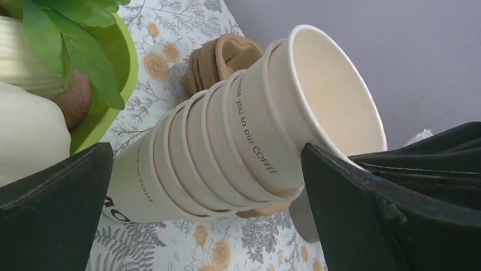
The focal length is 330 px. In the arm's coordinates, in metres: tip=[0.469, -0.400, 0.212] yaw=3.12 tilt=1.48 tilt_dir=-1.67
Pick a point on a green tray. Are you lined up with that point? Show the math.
Green tray: pixel (115, 39)
Spot straight below the gripper: (46, 222)
Error right in the image ≈ -0.010 m (as if seen from straight overhead; perspective puts the point's pixel right of the landing spot)
Error up in the image ≈ 0.143 m
Image right, in the arm's axes = (cos(yaw), sin(yaw)) = (cos(3.12), sin(3.12)) = (-1.000, 0.022)
Image up, in the arm's axes = (-sin(yaw), cos(yaw)) = (-0.022, -1.000)
Move = error right * image right + error up * image up = -0.010 * (-1.000, 0.022) + 0.143 * (-0.022, -1.000) = (0.007, -0.143) m
New position = tip + move = (0.469, -0.400) + (0.007, -0.143) = (0.476, -0.543) m
Length of the move = sqrt(0.007^2 + (-0.143)^2) = 0.143 m
Lined up (within 0.02 m)? 0.143 >= 0.02, so no
